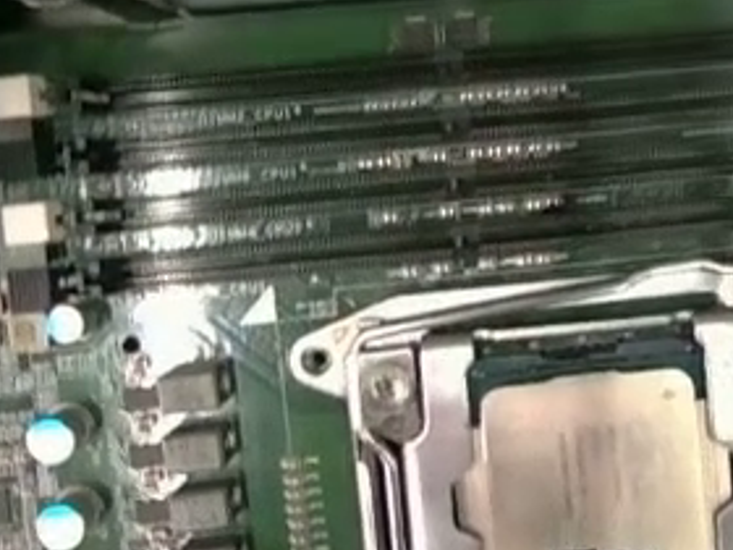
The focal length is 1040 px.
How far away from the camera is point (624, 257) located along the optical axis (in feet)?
0.61

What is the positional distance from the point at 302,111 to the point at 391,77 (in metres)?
0.02

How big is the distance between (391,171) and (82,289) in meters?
0.06

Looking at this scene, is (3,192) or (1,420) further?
(1,420)

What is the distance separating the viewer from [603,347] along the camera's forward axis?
0.598 ft

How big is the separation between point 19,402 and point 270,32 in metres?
0.08

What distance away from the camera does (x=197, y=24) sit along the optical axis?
0.19 metres

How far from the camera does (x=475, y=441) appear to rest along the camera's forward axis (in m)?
0.18

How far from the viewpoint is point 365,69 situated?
0.18m

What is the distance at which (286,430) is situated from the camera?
0.19m

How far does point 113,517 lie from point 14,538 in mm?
18

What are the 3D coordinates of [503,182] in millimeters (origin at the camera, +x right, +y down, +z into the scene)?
(25, -17, 185)

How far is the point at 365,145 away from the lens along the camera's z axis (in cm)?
18.6

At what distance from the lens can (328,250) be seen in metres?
0.19

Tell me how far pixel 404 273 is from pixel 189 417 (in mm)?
45

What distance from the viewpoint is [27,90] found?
6.76 inches

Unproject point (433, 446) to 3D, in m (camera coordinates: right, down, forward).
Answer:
(0.012, 0.030, 0.185)

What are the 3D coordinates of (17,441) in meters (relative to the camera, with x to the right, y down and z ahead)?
(-0.060, 0.029, 0.196)
